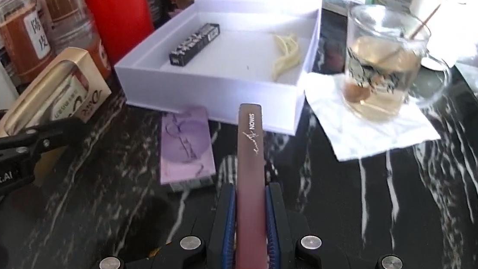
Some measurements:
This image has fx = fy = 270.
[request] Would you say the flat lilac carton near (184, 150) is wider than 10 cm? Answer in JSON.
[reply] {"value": false}
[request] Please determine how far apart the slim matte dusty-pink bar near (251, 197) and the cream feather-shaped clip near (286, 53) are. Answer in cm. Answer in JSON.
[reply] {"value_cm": 28.1}
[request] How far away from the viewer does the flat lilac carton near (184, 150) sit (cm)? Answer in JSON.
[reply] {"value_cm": 24.4}
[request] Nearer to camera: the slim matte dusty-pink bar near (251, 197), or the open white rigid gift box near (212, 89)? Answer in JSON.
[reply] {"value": "slim matte dusty-pink bar"}
